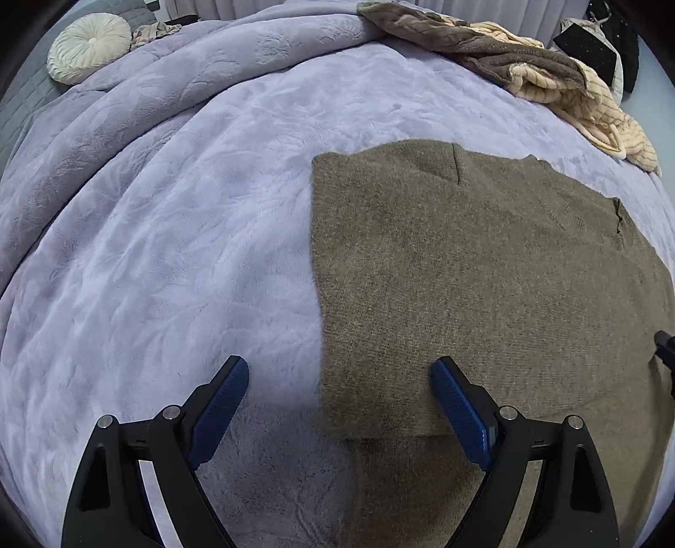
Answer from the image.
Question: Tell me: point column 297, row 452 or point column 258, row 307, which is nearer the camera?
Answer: point column 297, row 452

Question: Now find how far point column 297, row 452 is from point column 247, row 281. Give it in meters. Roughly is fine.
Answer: 0.09

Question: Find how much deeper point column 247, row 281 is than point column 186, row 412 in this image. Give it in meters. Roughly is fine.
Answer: 0.06

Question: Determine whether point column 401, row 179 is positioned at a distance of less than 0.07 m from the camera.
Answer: No.

